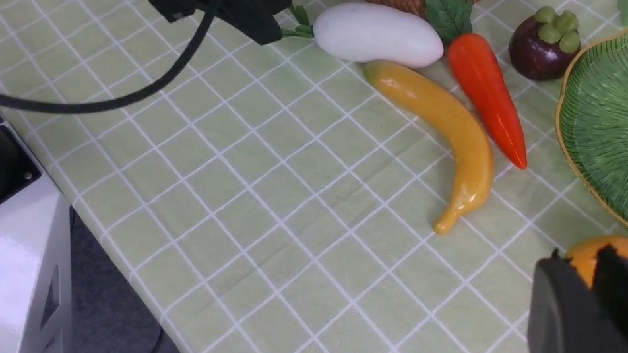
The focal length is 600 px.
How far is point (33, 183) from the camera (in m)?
0.564
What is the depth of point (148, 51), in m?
0.640
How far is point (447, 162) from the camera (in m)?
0.545
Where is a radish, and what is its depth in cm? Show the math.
Pixel: (361, 32)
Endpoints: (361, 62), (368, 3)
Apparent size = √((368 - 361)² + (62 - 3)²) = 59 px
Physical size ≈ 5.6 cm
Distance = focal length × physical size / apparent size = 600 × 5.6 / 59 = 56.9 cm
